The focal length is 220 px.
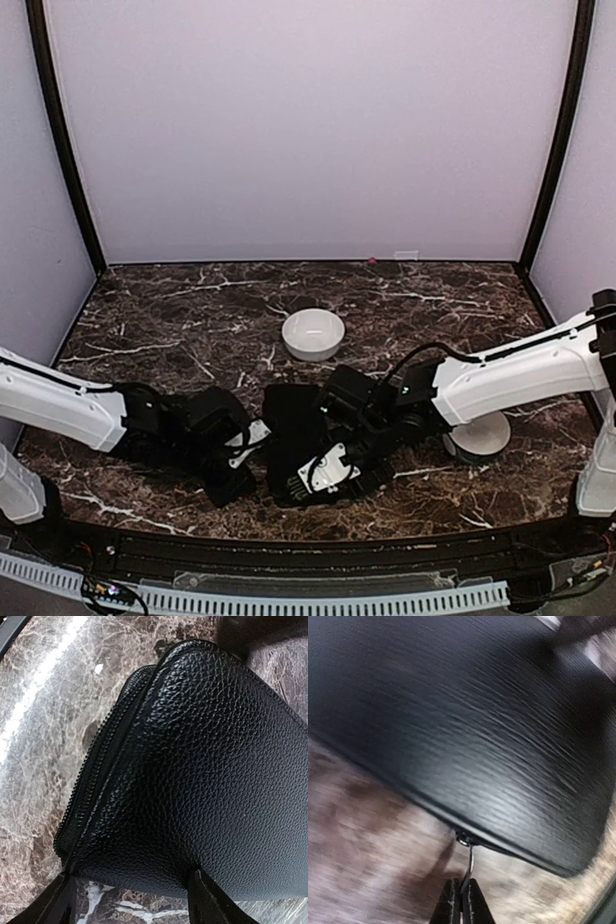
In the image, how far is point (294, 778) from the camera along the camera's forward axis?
9.2 cm

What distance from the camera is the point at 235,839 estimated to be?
9.2 centimetres

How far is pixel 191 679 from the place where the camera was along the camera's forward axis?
0.068 metres

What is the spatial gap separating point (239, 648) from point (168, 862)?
0.345 feet

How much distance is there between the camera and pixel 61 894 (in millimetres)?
70

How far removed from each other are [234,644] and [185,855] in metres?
0.103

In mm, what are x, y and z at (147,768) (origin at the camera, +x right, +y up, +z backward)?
(-2, 1, -73)

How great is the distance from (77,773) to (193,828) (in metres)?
0.054

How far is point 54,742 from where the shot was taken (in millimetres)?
85

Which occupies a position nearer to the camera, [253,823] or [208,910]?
[208,910]

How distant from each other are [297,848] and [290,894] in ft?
0.185

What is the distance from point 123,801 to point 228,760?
0.136 feet

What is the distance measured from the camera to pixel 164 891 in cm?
9.2

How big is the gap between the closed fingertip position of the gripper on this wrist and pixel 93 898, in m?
0.030

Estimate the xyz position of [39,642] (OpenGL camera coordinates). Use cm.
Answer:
(-4.9, 5.6, -7.6)

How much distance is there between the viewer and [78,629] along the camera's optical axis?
8.1cm

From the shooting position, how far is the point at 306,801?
0.330ft

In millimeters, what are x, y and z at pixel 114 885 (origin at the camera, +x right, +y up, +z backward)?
(-16, -50, -85)

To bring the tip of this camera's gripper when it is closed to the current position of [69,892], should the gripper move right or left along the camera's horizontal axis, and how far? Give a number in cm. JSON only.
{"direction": "left", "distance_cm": 2.6}

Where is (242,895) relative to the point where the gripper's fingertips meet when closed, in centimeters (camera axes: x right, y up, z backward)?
(6.2, -1.9, -1.3)

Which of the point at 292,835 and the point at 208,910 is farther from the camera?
the point at 292,835

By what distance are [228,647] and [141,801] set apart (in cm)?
9.1

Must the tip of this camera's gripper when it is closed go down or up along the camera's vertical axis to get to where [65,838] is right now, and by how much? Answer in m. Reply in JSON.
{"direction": "up", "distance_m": 0.022}

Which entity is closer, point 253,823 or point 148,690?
point 148,690

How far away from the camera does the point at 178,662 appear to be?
0.066m
